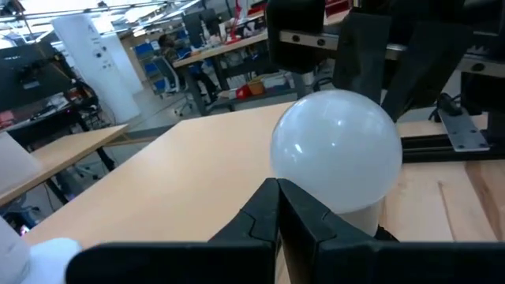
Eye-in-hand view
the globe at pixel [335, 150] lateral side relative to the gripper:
right
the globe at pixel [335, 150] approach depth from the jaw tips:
1.3 cm
